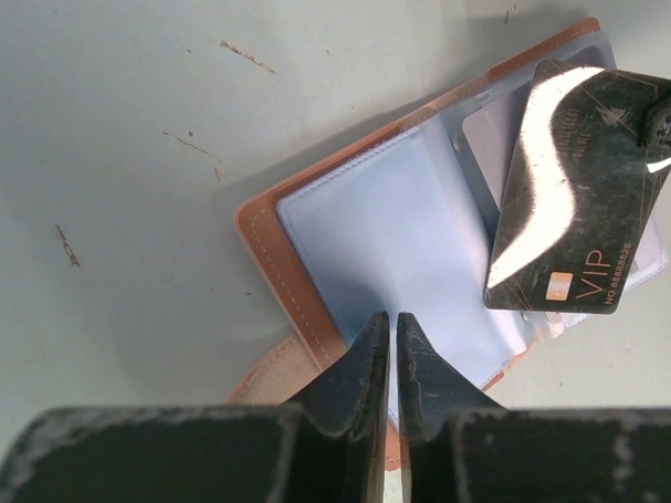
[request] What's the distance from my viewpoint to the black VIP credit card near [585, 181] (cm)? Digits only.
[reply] 15.5
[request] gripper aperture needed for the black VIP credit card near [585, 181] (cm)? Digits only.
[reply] 5.1
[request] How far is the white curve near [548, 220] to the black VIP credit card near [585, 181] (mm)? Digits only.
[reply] 17
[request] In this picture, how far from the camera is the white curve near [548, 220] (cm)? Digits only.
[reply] 16.0
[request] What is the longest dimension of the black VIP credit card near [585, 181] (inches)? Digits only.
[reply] 3.3
